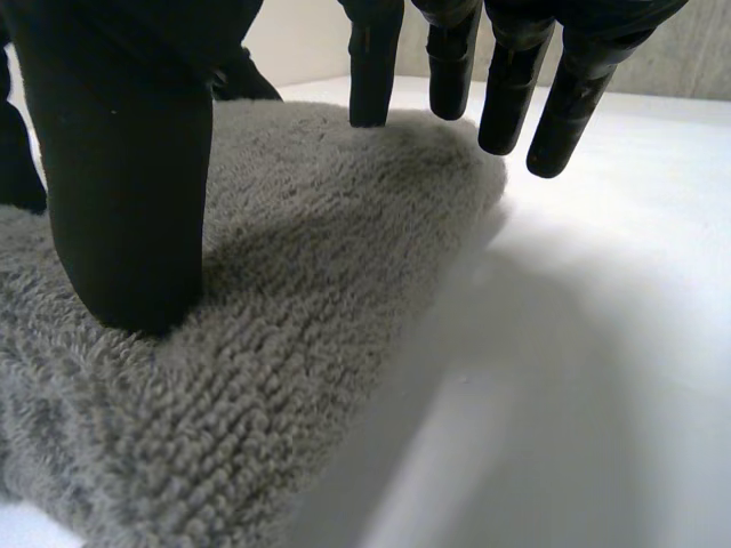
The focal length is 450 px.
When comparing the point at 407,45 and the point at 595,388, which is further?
the point at 407,45

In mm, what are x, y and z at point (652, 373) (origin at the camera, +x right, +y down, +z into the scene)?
(107, 38, 163)

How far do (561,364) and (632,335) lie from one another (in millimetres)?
35

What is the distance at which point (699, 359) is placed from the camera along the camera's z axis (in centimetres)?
16.6

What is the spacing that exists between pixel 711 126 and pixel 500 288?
361 millimetres

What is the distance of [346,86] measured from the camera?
74.5cm

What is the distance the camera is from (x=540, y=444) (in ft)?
0.479

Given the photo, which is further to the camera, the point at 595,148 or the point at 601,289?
the point at 595,148

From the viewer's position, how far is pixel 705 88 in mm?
521

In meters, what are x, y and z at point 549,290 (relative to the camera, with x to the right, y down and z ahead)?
(0.088, 0.009, 0.210)

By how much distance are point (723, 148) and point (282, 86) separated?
63.7cm

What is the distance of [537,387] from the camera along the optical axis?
0.165m

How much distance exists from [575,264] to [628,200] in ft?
0.301

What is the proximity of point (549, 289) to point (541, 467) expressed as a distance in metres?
0.094

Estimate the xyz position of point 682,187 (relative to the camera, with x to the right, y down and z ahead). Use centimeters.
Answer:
(20.9, -5.4, 29.0)

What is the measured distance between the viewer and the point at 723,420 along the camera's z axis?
0.471 ft

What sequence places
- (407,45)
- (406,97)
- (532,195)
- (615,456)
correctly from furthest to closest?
(407,45) → (406,97) → (532,195) → (615,456)

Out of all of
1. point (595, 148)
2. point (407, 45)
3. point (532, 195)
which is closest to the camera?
point (532, 195)

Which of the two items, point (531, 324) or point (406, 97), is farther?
point (406, 97)

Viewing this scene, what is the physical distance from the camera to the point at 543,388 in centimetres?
16.4

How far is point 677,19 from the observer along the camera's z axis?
51.6cm

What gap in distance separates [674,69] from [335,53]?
0.544 metres

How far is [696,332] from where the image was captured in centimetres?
17.7
